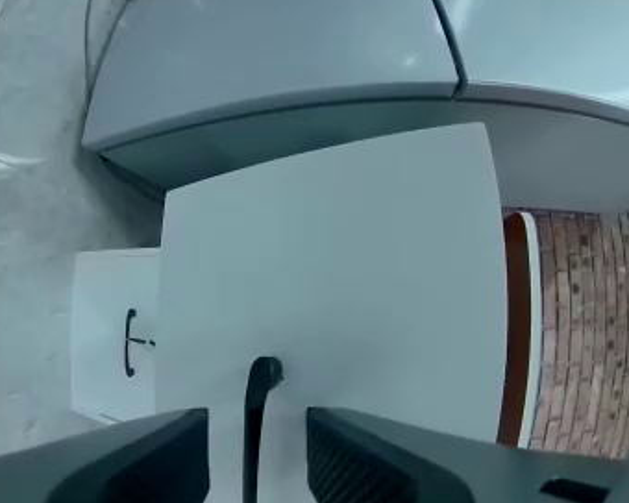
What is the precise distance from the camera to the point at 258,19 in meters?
0.40

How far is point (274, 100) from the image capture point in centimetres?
39.0

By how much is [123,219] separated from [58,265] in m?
0.22

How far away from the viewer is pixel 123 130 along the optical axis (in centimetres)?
41.4

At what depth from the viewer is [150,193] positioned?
68.7 cm

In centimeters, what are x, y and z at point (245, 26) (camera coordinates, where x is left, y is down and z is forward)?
(10.5, -39.0, 40.5)

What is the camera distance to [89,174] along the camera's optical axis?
505mm

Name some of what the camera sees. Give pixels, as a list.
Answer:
- black handle (252, 474)

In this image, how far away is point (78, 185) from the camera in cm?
47.6

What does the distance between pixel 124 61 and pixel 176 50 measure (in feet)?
0.45

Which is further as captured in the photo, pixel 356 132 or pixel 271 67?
pixel 356 132

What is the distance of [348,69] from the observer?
364 millimetres

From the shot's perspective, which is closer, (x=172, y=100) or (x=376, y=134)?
(x=172, y=100)

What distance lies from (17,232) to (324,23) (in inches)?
25.04

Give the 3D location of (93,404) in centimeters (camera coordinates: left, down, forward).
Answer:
(42.7, 29.9, 39.8)

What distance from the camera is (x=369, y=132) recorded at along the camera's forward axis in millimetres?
481

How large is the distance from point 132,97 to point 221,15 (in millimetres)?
224

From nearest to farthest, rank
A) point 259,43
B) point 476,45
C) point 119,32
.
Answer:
point 476,45, point 259,43, point 119,32
